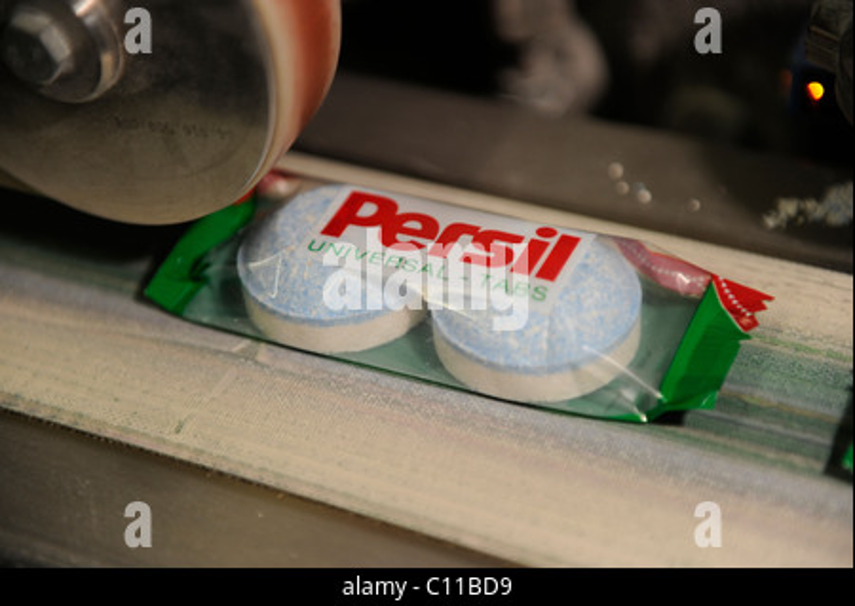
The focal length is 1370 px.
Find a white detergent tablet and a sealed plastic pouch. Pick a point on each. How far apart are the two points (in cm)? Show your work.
White detergent tablet: at (551, 335), depth ≈ 29.1 cm
Sealed plastic pouch: at (466, 299), depth ≈ 29.6 cm
Difference across the image ≈ 2.0 cm
Depth difference = 29.6 - 29.1 = 0.5 cm
Total distance = sqrt(difference across the image^2 + depth difference^2) = sqrt(2.0^2 + 0.5^2) = 2.1 cm
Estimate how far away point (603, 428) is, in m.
0.292
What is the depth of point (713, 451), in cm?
28.5
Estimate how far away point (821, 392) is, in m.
0.293
